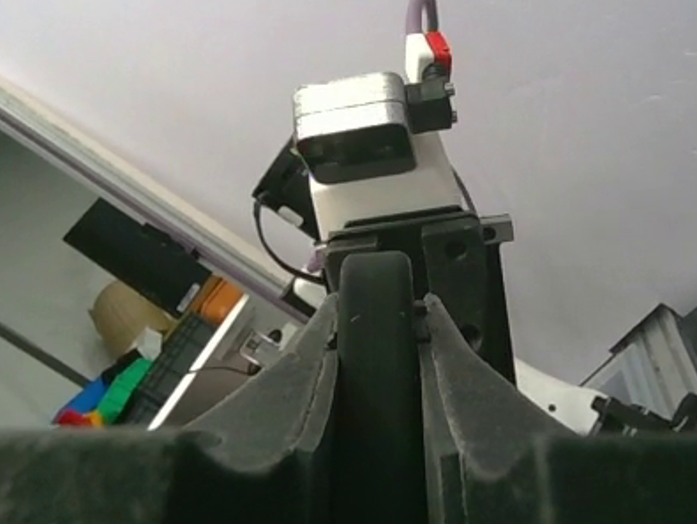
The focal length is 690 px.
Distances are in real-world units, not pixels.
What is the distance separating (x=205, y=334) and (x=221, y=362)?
2.23 meters

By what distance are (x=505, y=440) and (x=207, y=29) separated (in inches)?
31.80

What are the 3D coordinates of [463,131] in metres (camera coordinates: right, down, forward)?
(0.136, -0.155, 0.806)

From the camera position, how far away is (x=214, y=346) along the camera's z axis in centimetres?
106.4

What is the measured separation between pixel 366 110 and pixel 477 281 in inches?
2.94

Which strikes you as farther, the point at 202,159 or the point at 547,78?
the point at 202,159

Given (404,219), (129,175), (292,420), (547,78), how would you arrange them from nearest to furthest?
1. (292,420)
2. (404,219)
3. (547,78)
4. (129,175)

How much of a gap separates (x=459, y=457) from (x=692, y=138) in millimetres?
807

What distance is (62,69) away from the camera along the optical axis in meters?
0.86

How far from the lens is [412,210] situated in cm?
27.8

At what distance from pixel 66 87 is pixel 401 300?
874mm

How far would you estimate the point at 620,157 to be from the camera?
2.576 ft

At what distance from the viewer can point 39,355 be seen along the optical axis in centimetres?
313.3

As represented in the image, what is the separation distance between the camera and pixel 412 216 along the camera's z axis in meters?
0.28

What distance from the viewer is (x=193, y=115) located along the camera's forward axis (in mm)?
860

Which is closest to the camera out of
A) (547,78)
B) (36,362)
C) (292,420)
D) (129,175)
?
(292,420)

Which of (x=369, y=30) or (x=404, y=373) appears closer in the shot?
(x=404, y=373)

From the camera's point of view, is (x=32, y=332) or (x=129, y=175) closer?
(x=129, y=175)

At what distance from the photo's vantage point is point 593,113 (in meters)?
0.77

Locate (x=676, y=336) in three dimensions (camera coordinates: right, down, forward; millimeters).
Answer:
(395, 89, 812)

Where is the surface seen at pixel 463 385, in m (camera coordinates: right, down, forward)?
(0.016, 0.017, 0.094)

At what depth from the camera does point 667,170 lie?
0.78 metres

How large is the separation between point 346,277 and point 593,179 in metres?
0.75
